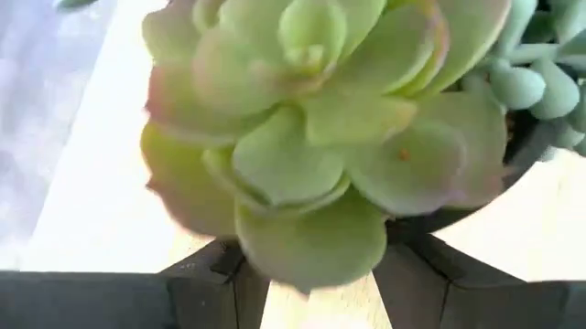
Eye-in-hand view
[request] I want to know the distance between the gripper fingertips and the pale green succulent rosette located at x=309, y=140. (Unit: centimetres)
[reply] Roughly 5.5 centimeters.
